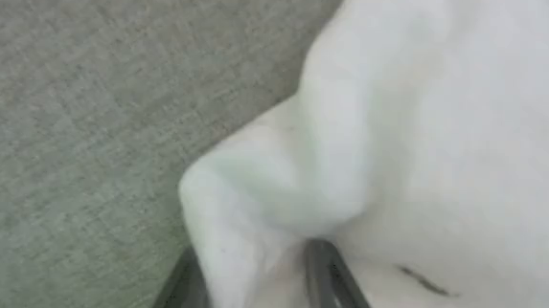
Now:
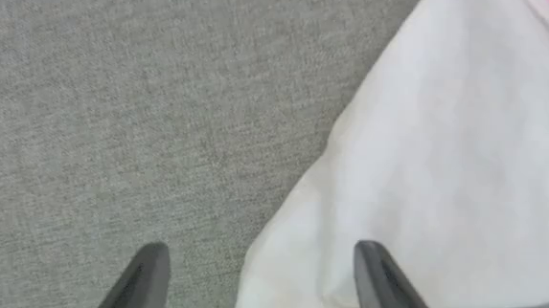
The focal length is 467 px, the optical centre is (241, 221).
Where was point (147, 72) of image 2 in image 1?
out of view
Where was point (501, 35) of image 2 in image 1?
out of view
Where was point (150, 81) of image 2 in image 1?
out of view
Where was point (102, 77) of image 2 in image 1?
out of view
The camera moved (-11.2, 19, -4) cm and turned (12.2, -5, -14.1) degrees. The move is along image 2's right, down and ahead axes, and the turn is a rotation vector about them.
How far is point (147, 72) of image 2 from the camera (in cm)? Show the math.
Same point in image 1: out of view, so can't triangulate
Estimated depth ≈ 14.5 cm
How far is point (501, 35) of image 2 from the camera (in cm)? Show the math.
Same point in image 1: out of view, so can't triangulate
Estimated depth ≈ 11.6 cm
